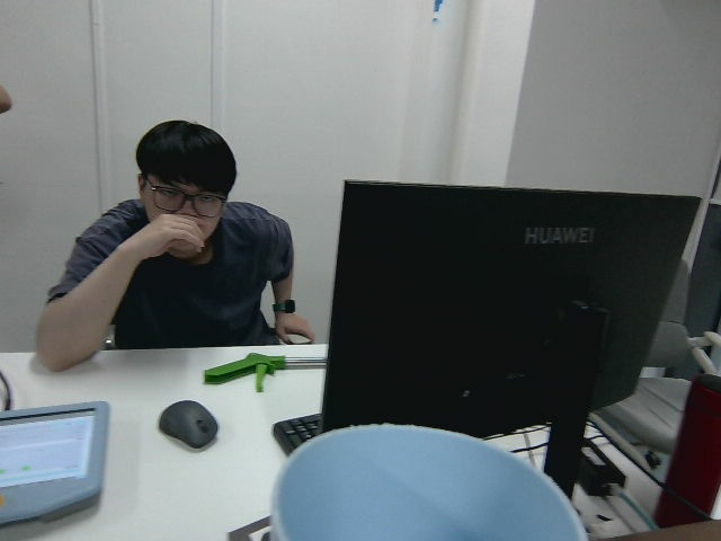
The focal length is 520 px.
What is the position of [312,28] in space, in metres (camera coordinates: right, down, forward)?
(-0.189, -0.942, 2.038)

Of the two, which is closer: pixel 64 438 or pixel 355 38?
pixel 64 438

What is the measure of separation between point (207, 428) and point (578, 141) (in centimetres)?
158.9

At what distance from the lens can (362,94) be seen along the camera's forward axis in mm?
2163

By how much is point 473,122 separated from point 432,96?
192mm

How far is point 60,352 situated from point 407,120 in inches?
66.78

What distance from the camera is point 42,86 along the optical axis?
1.86 metres

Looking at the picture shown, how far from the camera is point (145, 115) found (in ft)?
6.50

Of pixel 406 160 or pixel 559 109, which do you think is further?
pixel 406 160

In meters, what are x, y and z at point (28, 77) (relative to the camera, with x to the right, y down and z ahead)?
(-1.185, -0.683, 1.845)

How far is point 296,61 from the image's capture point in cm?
206.0

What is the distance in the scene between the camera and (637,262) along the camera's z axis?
67.5 centimetres

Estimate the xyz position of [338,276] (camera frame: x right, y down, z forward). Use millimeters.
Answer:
(-21, 8, 490)

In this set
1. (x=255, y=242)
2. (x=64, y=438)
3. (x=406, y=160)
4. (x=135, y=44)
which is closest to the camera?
(x=64, y=438)

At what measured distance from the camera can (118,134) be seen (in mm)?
1975

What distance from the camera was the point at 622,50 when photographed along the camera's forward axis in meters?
1.77

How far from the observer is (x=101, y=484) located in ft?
2.13

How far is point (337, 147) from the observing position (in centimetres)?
219.9

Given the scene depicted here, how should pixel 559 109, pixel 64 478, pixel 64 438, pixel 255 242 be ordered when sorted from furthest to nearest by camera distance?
pixel 559 109, pixel 255 242, pixel 64 438, pixel 64 478

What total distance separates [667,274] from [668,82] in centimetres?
148.5

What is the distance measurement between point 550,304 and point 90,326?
0.78 metres

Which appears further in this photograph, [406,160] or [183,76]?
[406,160]

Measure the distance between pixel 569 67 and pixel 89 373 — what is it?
5.450ft
